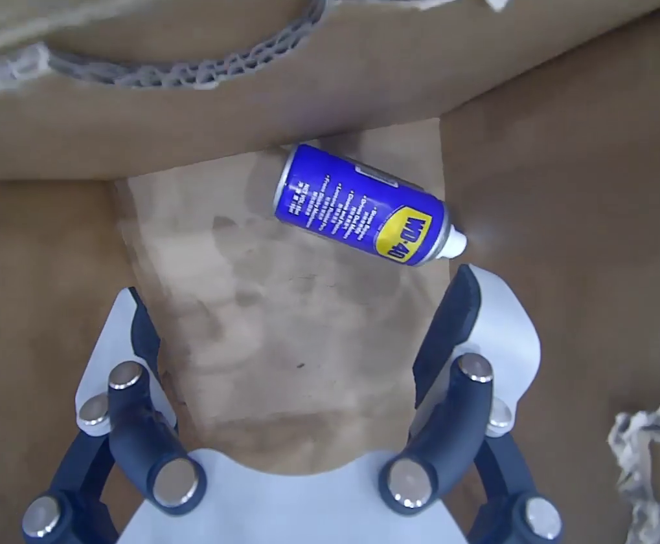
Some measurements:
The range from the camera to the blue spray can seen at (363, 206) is 16.7 centimetres.
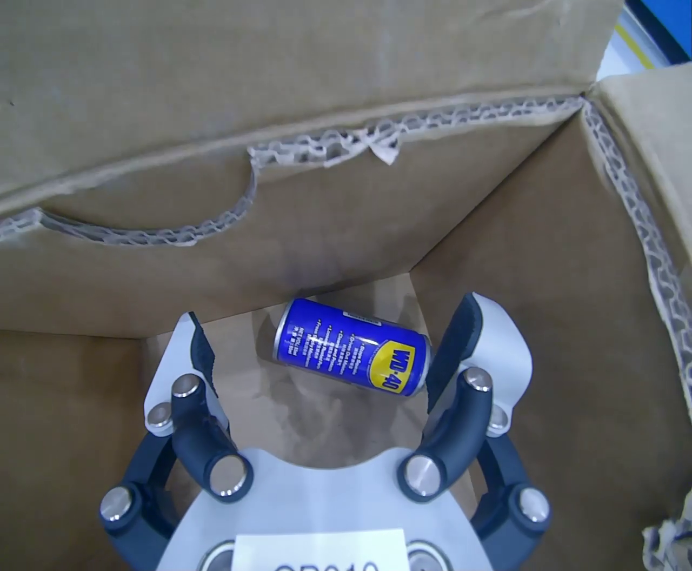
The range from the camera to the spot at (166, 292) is 12.7 centimetres.
